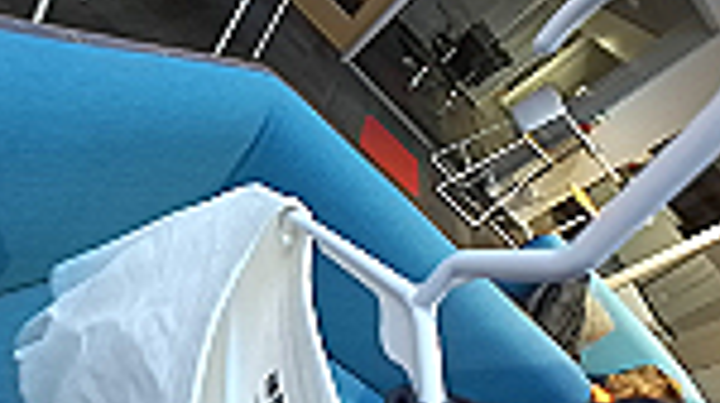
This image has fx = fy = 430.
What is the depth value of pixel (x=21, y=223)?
approximately 0.455 meters
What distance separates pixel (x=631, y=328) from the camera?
approximately 1.691 meters
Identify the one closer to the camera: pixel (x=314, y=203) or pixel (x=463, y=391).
pixel (x=314, y=203)
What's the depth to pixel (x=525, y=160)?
approximately 3.556 meters
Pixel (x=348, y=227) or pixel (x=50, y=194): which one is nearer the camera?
pixel (x=50, y=194)
